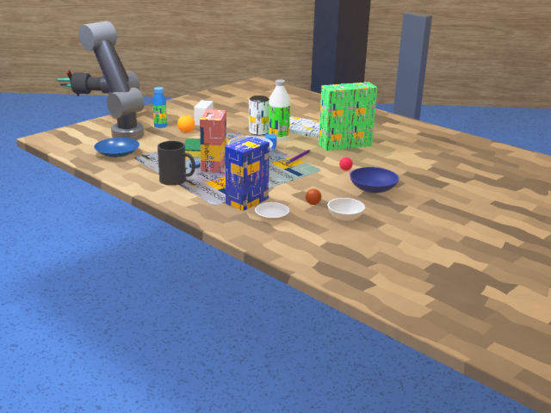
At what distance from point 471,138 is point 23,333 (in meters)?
1.641

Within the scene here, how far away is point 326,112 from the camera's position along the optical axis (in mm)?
2087

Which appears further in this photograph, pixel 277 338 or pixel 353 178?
pixel 277 338

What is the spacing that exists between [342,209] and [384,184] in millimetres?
219

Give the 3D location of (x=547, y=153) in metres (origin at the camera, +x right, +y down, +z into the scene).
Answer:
(1.565, -0.304, 3.842)

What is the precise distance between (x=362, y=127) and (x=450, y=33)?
2599mm

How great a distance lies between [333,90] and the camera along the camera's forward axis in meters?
2.052

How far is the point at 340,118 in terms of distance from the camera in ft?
6.891

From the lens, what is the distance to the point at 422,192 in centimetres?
186.3

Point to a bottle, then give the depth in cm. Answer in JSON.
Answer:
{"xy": [279, 112], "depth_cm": 216.1}

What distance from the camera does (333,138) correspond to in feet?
6.964

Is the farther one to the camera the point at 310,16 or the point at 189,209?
the point at 310,16

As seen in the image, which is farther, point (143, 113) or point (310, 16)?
point (310, 16)

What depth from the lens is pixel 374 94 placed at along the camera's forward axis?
2104 millimetres

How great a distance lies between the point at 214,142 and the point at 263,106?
0.348m

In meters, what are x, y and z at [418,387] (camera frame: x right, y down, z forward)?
(0.435, 0.551, 2.032)

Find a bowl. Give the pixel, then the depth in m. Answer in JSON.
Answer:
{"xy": [116, 146], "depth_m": 2.108}

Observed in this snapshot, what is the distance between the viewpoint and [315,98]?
2.644 meters

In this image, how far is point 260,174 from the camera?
1.739 m
